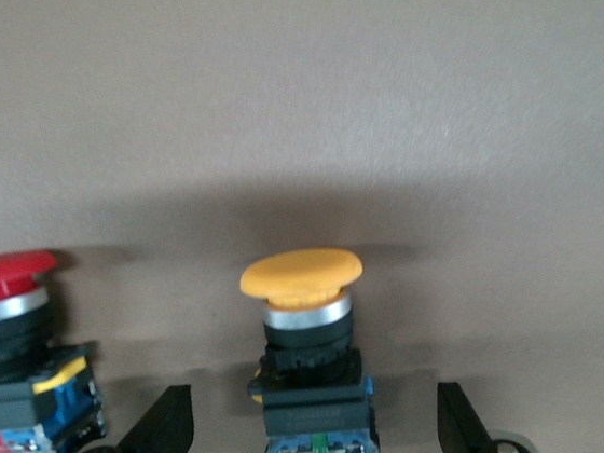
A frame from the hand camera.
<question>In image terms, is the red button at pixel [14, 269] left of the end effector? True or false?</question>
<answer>true</answer>
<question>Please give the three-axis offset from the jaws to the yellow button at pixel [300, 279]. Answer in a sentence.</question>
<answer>To land the fingertips on the yellow button at pixel [300, 279], translate the gripper 0.1 in to the left, 2.0 in up and 1.2 in back.</answer>
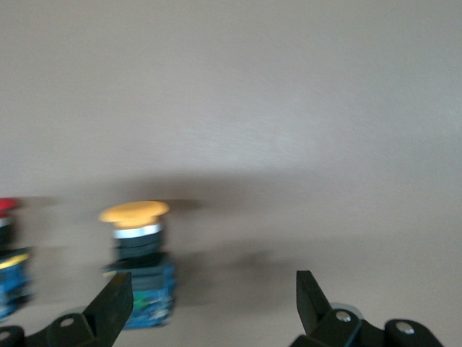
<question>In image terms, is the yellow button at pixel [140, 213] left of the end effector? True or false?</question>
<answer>true</answer>
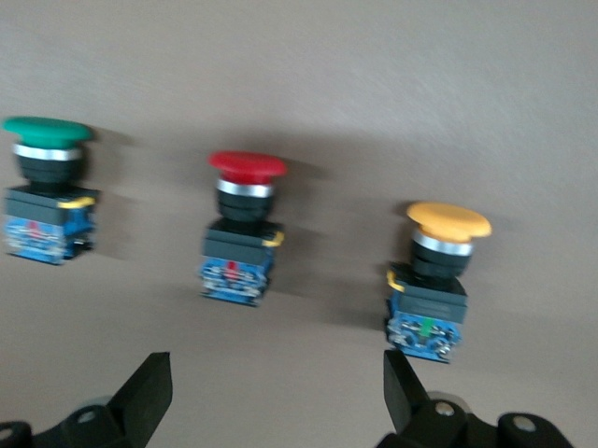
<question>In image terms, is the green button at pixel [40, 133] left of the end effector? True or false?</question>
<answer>true</answer>
